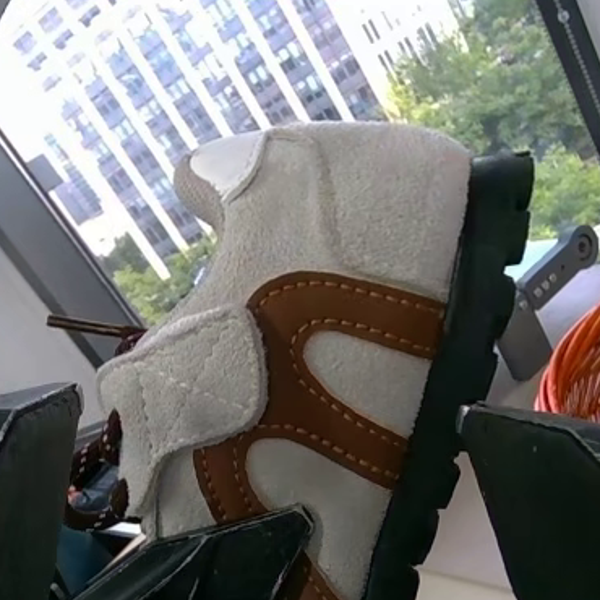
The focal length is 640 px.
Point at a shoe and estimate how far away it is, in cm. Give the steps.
Pixel: (308, 380)
Edges: (158, 326), (454, 428)
Size in the image = √((454 − 158)² + (428 − 326)²) = 313 px
Real size ≈ 6.0 cm
Depth = focal length × real size ÷ size in the image = 640 × 6.0 ÷ 313 = 12.3 cm
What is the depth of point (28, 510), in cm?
7.8
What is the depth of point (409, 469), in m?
0.118
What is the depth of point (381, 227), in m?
0.118
